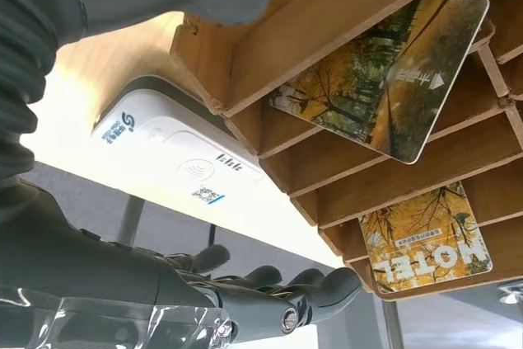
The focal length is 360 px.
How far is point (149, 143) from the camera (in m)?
0.26
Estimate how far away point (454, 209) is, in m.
0.17
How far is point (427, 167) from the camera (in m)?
0.17
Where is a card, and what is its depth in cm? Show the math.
Pixel: (424, 240)
Opposite edges: (370, 260), (477, 225)
Apparent span = sqrt((477 - 370)^2 + (260 - 225)^2) = 113 px
Actual span: about 5.3 cm
Distance = focal length * actual span / apparent span = 360 * 5.3 / 113 = 16.9 cm
